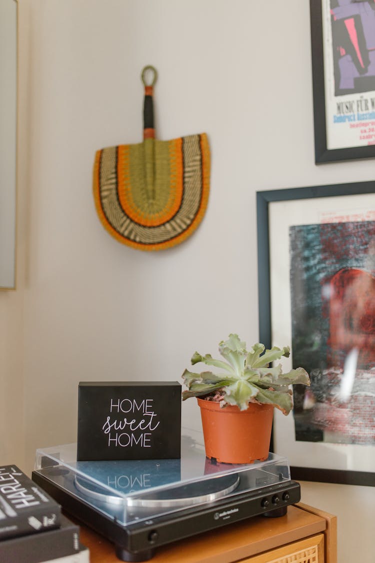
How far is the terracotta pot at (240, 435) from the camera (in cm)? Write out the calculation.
Opposite edges: (202, 431), (271, 431)
Actual size ≈ 10.8 cm
Size in the image = 271 − 202 = 69 px
Focal length ≈ 500 px
Depth = focal length × actual size / size in the image = 500 × 10.8 / 69 = 78.3 cm
